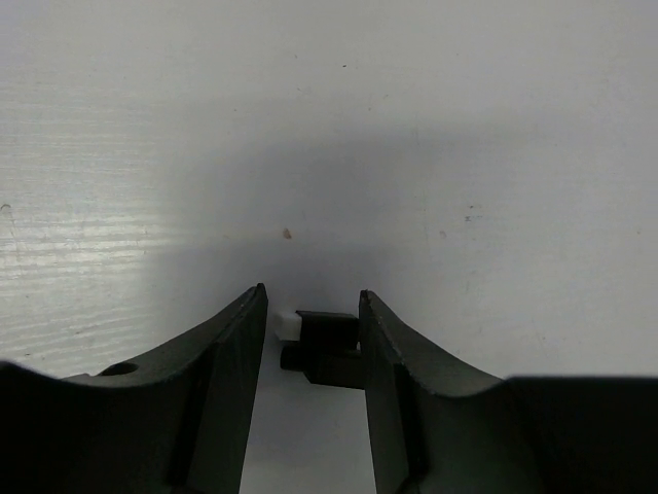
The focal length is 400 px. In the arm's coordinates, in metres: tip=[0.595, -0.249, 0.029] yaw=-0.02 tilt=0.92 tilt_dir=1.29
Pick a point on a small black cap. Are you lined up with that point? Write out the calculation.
Small black cap: at (327, 351)
Where the gripper would land if lowered vertically: (307, 295)
Gap right in the picture ≈ 0.005 m
Gap up in the picture ≈ -0.019 m
Picture right, in the arm's axes = (cos(yaw), sin(yaw)) = (cos(-0.02), sin(-0.02)) = (1.000, -0.020)
Picture up, in the arm's axes = (-sin(yaw), cos(yaw)) = (0.020, 1.000)
Move = gap right · picture right + gap up · picture up = 0.005 · (1.000, -0.020) + (-0.019) · (0.020, 1.000) = (0.005, -0.019) m
New position = tip + move = (0.595, -0.249) + (0.005, -0.019) = (0.600, -0.268) m
Distance to move = √(0.005² + (-0.019)²) = 0.01965 m
Lined up (within 0.02 m)? 0.01965 < 0.02, so yes
